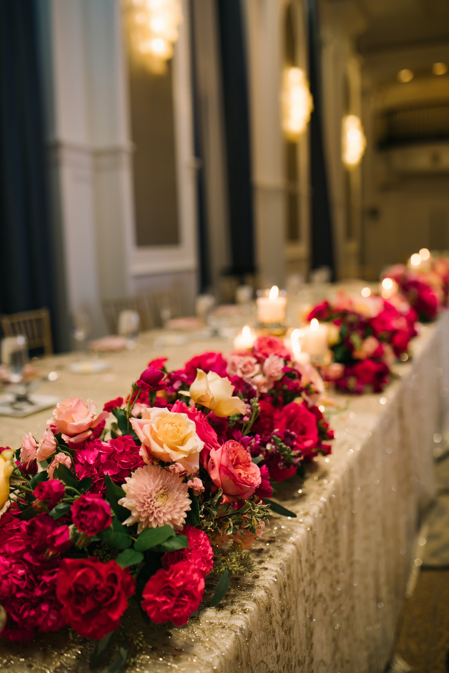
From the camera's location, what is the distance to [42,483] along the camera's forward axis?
60 centimetres

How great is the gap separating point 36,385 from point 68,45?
3.19 metres

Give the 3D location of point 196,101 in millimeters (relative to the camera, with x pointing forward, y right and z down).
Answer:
(5406, -269, -2222)

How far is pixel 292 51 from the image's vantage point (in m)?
7.70

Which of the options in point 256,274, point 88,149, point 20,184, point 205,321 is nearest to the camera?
point 205,321

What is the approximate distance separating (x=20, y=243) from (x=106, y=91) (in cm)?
140

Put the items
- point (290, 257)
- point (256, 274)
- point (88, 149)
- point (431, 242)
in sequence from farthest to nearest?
point (431, 242) → point (290, 257) → point (256, 274) → point (88, 149)

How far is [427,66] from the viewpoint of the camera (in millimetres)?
11539

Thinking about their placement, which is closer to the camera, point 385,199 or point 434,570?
point 434,570

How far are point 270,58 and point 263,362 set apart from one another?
6.52 m

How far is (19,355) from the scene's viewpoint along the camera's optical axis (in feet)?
5.32

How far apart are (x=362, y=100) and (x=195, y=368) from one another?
12813mm

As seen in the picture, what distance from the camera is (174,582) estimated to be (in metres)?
0.58

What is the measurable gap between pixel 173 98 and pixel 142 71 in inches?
17.1

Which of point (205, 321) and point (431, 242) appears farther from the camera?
point (431, 242)

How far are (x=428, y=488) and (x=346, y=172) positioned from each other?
929 centimetres

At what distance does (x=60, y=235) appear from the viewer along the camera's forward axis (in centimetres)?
396

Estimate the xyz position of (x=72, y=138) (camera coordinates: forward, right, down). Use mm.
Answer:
(3963, -1053, -1373)

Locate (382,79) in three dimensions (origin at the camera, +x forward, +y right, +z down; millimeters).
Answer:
(12633, 3496, -5691)

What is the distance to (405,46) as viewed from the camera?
11289mm

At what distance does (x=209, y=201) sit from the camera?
6.59 meters

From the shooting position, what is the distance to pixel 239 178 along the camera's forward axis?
5.94 m

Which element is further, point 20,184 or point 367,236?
point 367,236
